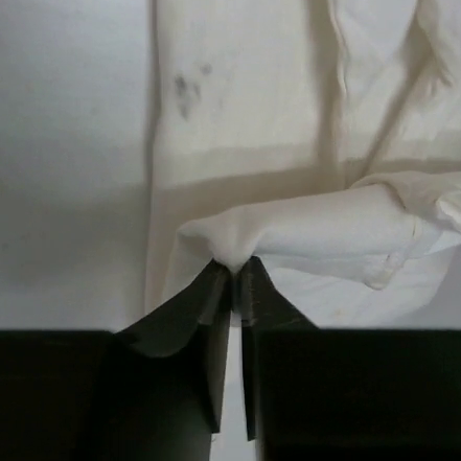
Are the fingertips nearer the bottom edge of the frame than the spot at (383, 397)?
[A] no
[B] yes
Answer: A
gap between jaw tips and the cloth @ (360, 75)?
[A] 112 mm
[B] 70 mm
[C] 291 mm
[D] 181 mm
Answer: A
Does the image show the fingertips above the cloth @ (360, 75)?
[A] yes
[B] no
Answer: B
